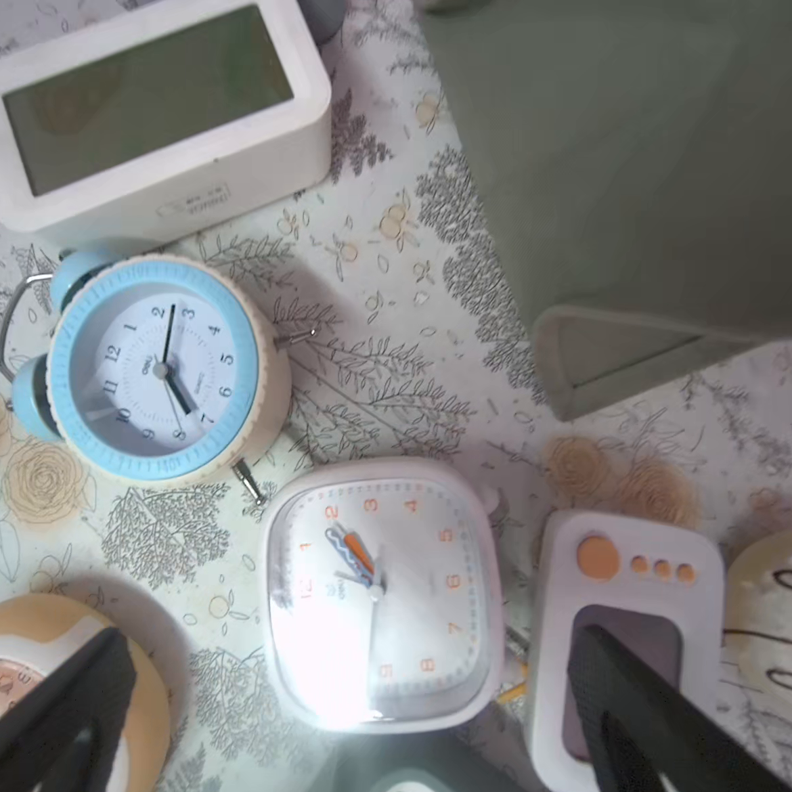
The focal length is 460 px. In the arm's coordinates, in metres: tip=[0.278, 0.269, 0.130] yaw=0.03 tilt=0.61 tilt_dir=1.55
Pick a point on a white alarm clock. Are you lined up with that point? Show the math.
White alarm clock: at (378, 562)
Going straight down, the gripper lands at: (346, 572)
Error right in the image ~ 0.013 m
Error up in the image ~ 0.004 m
Image right, in the arm's axes = (cos(yaw), sin(yaw)) = (cos(0.03), sin(0.03)) = (1.000, 0.030)
Image up, in the arm's axes = (-sin(yaw), cos(yaw)) = (-0.030, 1.000)
Move = error right * image right + error up * image up = 0.013 * (1.000, 0.030) + 0.004 * (-0.030, 1.000) = (0.013, 0.004) m
Target = tip + move = (0.278, 0.269) + (0.013, 0.004) = (0.291, 0.273) m
Distance to move = sqrt(0.013**2 + 0.004**2) = 0.014 m
Lined up (within 0.02 m)? 0.014 < 0.02, so yes
